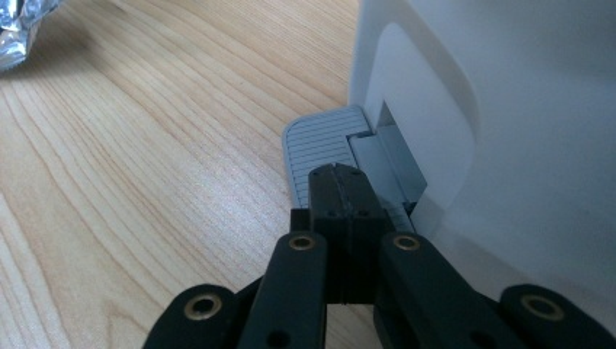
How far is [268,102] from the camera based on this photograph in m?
0.166

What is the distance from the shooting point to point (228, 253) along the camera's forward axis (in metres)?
0.116

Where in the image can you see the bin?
[509, 109]

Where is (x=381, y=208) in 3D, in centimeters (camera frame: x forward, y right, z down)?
(7.6, 1.8, 0.8)

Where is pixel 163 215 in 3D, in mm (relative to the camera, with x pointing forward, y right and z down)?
(124, -57, 16)

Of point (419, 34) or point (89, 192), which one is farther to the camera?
point (89, 192)

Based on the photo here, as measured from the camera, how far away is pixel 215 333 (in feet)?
0.160

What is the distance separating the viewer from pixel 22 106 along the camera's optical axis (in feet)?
0.516

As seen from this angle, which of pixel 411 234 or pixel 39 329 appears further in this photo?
pixel 39 329

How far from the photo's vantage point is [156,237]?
11.8cm

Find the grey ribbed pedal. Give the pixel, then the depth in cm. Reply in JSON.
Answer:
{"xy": [315, 143], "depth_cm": 13.1}

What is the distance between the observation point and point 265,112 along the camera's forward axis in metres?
0.162

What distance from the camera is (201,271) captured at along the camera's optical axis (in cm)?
11.1

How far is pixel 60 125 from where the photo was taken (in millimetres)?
151

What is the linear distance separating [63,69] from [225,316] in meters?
0.194

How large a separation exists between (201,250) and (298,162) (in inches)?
1.96

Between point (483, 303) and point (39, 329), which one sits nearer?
point (483, 303)

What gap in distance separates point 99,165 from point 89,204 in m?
0.020

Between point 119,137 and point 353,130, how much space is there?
0.109 m
